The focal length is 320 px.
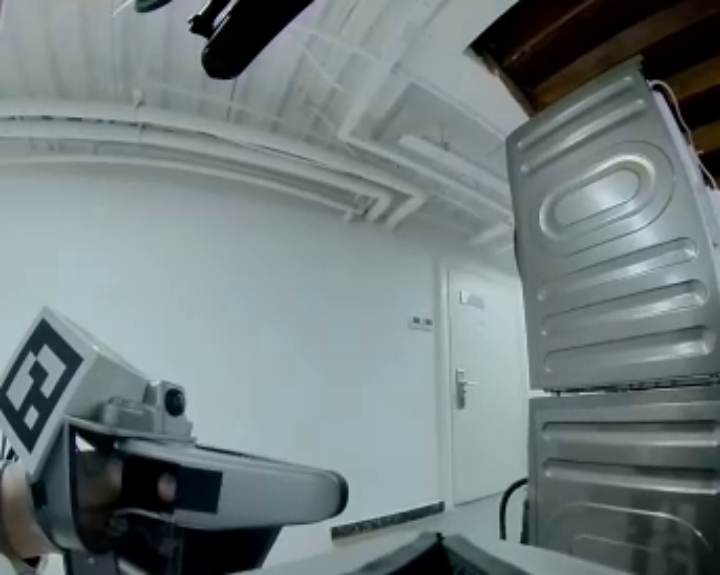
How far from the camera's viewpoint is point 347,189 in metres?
2.149

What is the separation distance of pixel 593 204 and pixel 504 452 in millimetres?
2435

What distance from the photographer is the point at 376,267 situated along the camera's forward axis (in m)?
2.353

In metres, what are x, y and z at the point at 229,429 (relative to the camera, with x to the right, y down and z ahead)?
(-0.753, 0.739, 1.640)

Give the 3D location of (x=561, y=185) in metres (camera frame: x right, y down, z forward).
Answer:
(0.507, -0.296, 0.744)

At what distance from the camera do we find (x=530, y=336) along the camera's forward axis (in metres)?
0.734

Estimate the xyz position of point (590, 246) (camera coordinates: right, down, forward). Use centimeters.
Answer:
(52.4, -12.4, 63.3)

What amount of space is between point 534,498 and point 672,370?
1.530ft

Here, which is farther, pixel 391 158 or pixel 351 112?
pixel 391 158

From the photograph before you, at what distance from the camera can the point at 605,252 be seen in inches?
23.40

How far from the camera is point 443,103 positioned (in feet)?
5.896

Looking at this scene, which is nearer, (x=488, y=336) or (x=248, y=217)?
(x=248, y=217)

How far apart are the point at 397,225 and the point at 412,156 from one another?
613 mm

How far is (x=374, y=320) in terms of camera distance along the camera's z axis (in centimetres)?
221.4

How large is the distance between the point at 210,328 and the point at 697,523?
211.3cm

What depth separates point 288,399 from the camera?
5.969 feet

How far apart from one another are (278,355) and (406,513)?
1389mm

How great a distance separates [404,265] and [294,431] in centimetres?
142.2

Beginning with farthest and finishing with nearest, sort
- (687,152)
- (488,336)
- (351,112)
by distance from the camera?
(488,336) → (351,112) → (687,152)

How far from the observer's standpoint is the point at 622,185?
0.586 m

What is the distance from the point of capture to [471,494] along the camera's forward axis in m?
2.056

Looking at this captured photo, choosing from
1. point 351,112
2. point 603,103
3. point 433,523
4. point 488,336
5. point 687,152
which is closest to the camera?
point 687,152

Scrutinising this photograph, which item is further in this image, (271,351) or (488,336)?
(488,336)
